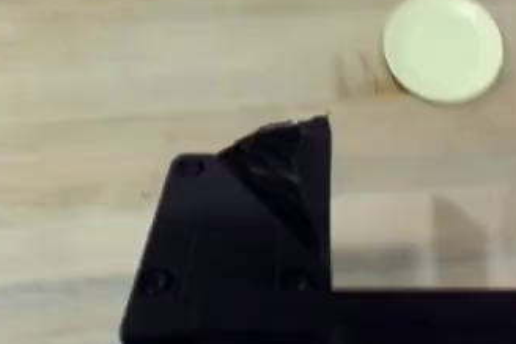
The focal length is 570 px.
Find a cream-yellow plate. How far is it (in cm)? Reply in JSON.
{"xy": [441, 30], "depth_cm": 55.6}
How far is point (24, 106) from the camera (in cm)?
51.7
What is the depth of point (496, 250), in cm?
49.9
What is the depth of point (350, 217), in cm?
50.1
